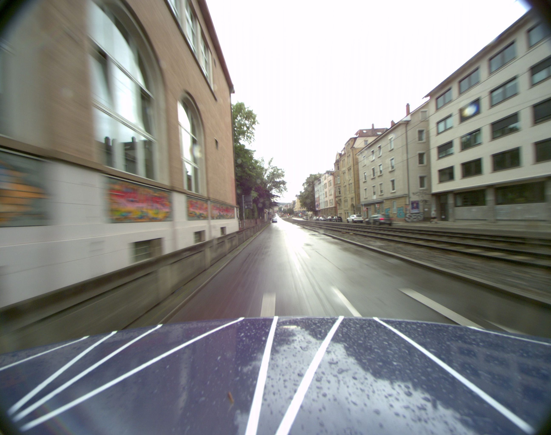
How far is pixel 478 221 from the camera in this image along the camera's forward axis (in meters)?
19.7

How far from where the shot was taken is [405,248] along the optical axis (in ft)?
26.3

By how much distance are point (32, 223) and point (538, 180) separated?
27.7m

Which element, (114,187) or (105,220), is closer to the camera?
(105,220)

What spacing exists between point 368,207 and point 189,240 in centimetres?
3524

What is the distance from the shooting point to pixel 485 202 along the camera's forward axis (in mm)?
19249

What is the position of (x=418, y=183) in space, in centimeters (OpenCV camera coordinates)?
(2066, -524, 2814)

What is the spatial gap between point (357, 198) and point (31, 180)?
48248 millimetres

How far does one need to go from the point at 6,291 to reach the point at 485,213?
2977 cm

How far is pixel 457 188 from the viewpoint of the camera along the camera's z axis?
70.7ft

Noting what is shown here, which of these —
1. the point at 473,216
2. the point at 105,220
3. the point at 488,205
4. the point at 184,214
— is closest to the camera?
the point at 105,220

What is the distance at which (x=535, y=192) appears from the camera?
1556cm

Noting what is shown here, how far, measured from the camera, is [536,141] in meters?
15.2

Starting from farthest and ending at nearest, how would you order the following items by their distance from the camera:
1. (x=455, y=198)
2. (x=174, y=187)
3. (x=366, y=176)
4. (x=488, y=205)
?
(x=366, y=176) → (x=455, y=198) → (x=488, y=205) → (x=174, y=187)

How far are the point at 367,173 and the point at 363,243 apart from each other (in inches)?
1356

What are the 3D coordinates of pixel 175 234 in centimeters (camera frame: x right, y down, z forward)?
(-402, 60, 770)

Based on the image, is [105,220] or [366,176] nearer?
[105,220]

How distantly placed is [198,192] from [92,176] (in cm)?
730

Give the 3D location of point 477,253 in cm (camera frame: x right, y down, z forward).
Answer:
(738, 125, 712)

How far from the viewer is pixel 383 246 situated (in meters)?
8.52

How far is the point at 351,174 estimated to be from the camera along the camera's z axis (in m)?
47.6

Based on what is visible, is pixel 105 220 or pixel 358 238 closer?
pixel 105 220

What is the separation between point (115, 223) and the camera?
505cm
